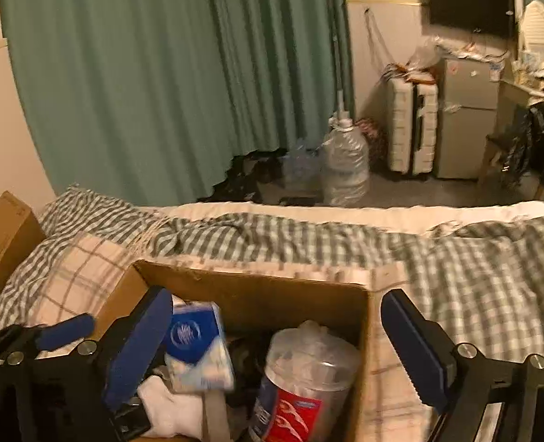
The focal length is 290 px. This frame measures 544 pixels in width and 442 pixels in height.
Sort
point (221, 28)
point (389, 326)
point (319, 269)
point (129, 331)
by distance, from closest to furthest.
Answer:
point (129, 331) < point (389, 326) < point (319, 269) < point (221, 28)

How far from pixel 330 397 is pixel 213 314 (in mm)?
121

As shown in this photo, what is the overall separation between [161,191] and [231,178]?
0.70 meters

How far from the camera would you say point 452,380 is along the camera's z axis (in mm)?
63

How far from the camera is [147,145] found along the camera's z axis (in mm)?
1160

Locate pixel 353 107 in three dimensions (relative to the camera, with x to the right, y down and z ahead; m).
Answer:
(0.588, -0.818, 1.901)

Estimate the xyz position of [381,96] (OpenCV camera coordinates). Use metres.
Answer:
(0.773, -0.875, 1.780)

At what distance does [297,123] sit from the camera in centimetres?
210.0

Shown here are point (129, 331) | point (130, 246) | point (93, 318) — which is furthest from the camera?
point (130, 246)

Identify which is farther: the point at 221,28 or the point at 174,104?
the point at 221,28

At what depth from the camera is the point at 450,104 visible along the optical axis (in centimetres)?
133.7

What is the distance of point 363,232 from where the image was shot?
0.38 m

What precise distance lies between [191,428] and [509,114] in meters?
2.21

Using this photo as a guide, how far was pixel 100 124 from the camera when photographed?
877 millimetres

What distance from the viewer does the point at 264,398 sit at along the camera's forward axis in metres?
0.17

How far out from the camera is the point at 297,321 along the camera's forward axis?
238 millimetres

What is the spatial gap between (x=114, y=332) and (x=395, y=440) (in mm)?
233

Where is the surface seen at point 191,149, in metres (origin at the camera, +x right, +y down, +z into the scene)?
(-0.458, -0.403, 1.547)

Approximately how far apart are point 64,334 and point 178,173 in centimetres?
137.4

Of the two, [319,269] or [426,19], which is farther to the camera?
[426,19]

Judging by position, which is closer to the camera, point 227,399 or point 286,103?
point 227,399

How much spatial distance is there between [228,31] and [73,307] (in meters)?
2.03

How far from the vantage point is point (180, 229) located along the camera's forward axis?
0.46 meters
